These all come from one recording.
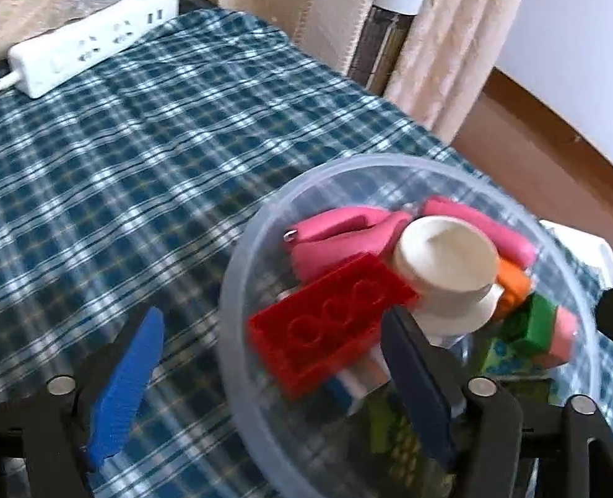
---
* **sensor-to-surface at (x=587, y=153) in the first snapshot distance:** 76.1 inches
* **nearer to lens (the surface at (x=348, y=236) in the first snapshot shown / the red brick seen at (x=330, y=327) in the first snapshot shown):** the red brick seen at (x=330, y=327) in the first snapshot shown
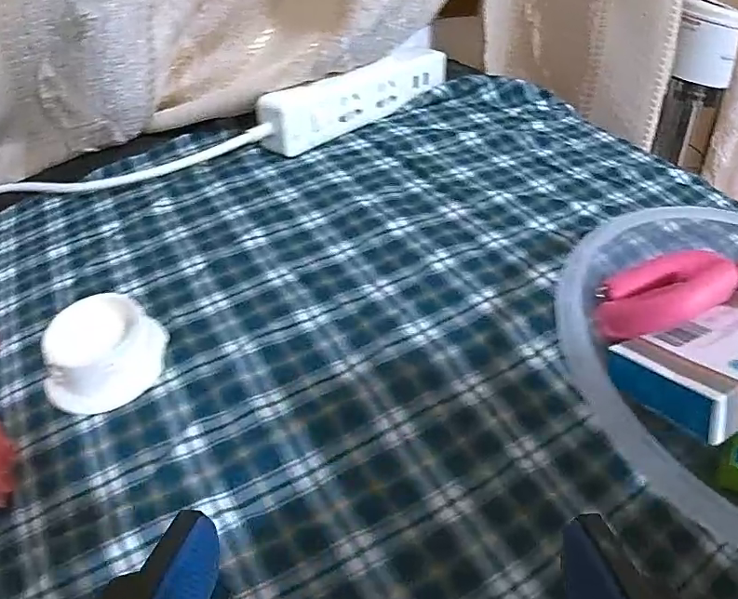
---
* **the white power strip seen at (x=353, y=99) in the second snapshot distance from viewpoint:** 16.9 inches
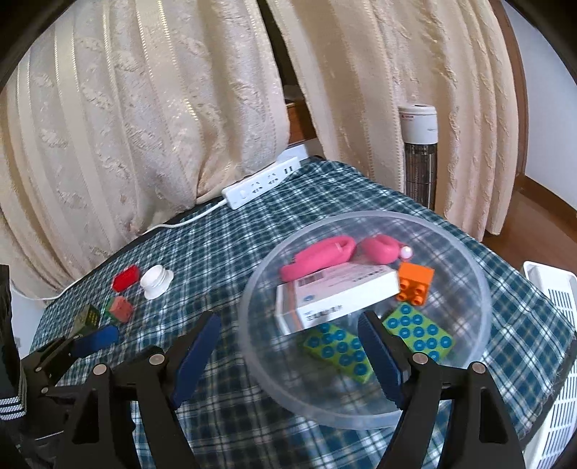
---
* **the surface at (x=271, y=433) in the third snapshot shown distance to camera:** 5.2 inches
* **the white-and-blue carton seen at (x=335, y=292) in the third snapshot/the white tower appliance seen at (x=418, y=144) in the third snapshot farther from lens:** the white tower appliance
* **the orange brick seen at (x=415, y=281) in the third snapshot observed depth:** 6.5 inches
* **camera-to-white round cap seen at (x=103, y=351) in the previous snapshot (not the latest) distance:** 9.3 inches
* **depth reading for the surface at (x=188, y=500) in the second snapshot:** 7.7 inches
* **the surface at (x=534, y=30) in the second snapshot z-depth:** 22.3 inches
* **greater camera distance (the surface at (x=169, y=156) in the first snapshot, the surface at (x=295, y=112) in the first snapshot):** the surface at (x=295, y=112) in the first snapshot
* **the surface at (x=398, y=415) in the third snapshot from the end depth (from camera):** 6.2 inches
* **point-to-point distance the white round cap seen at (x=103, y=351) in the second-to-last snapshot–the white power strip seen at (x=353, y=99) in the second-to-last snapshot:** 11.1 inches
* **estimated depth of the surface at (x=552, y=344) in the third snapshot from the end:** 7.1 inches
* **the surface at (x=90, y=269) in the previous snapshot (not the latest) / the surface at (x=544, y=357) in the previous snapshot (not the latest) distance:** 10.2 inches
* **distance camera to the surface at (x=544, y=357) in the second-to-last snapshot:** 9.8 inches
